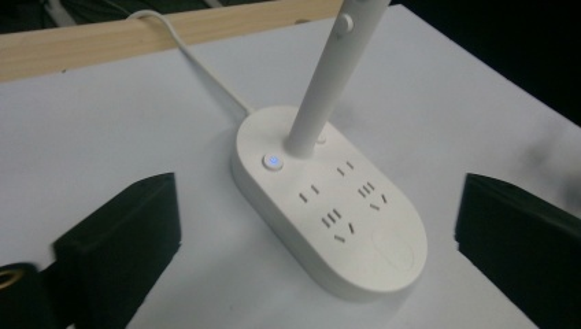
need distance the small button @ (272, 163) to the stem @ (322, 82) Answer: 3 inches
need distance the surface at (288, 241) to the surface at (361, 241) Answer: 2 inches
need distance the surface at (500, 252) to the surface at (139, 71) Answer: 12 inches
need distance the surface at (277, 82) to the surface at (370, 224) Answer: 8 inches
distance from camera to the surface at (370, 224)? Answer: 9 inches
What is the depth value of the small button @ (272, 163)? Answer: 9 inches
